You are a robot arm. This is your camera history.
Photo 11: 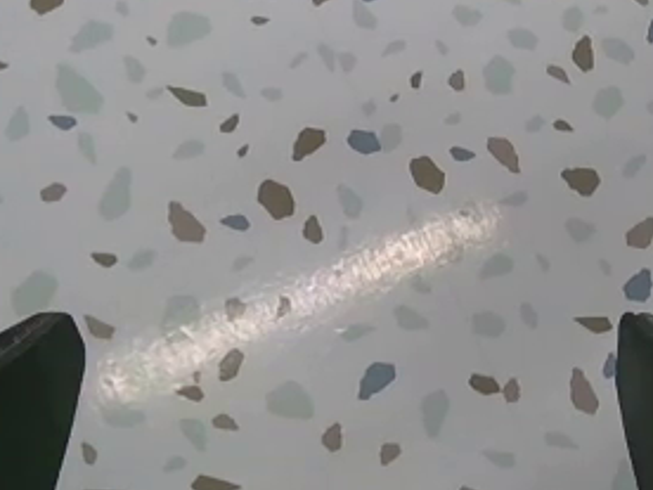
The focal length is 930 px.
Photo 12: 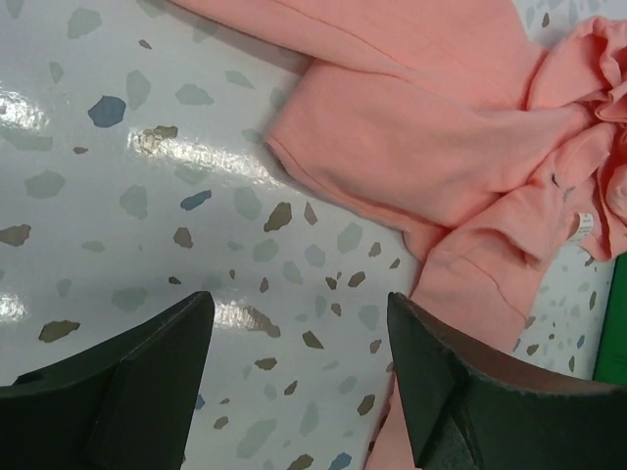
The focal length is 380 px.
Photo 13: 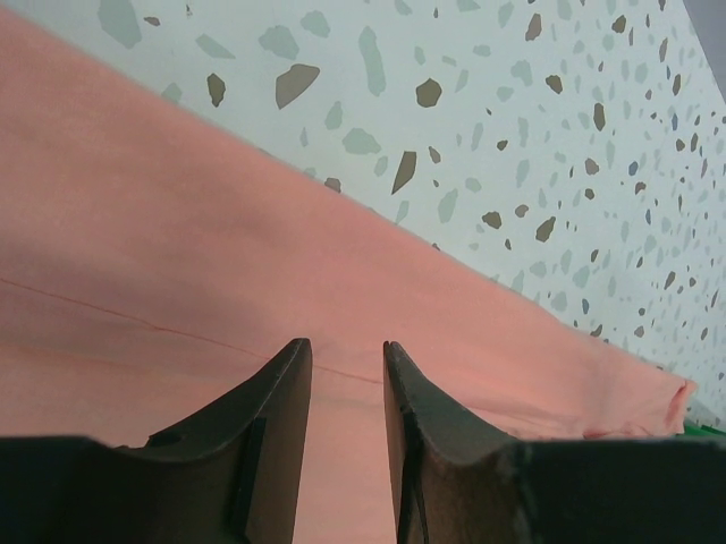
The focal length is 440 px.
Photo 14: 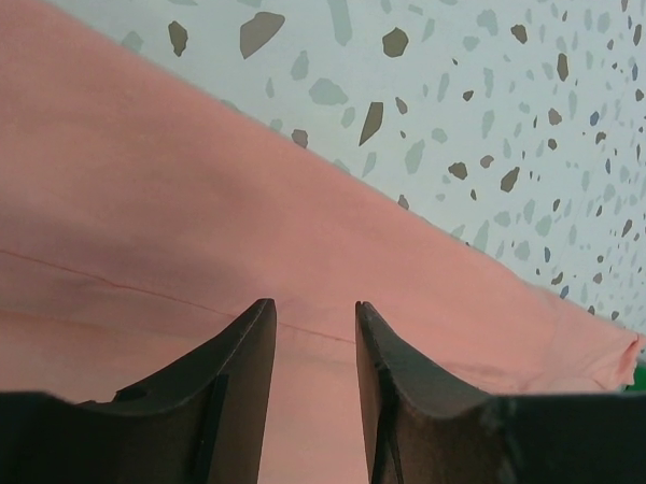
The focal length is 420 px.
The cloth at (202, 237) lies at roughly 0.186 metres from the camera.
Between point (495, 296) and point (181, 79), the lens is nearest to point (181, 79).
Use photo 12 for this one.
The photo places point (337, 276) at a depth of 0.238 metres.
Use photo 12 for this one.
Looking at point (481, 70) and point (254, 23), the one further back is point (481, 70).
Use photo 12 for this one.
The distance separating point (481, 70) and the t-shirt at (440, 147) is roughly 0.071 metres.
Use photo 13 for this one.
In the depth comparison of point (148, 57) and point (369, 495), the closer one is point (148, 57).
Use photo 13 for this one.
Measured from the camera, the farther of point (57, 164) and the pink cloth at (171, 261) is the pink cloth at (171, 261).
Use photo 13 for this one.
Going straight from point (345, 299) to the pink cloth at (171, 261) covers 0.087 metres.
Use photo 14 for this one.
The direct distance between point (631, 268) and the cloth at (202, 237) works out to 0.486 metres.
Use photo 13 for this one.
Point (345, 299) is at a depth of 0.232 metres.
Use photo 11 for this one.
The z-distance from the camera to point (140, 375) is 0.377 metres.
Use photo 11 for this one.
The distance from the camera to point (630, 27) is 0.465 metres.
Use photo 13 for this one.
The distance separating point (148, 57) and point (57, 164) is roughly 0.052 metres.
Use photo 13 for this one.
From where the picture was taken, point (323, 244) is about 0.219 metres away.
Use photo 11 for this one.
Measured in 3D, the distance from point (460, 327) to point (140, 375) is 0.136 metres.
